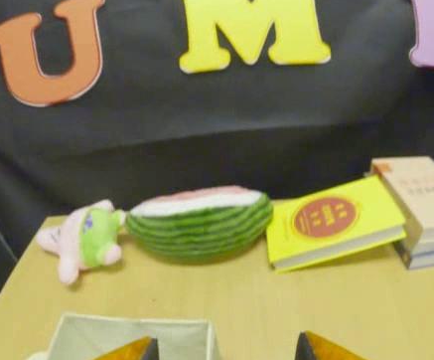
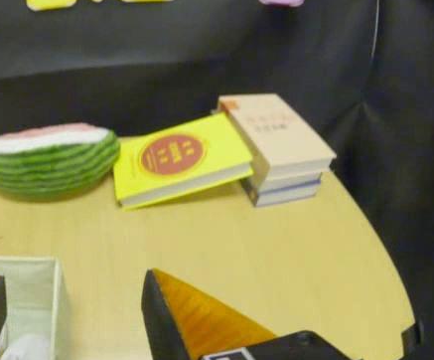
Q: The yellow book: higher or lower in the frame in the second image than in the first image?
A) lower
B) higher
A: B
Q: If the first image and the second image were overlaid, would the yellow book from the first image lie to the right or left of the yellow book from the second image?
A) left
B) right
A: B
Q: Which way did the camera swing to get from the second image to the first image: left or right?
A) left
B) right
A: A
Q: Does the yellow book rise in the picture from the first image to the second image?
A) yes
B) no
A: A
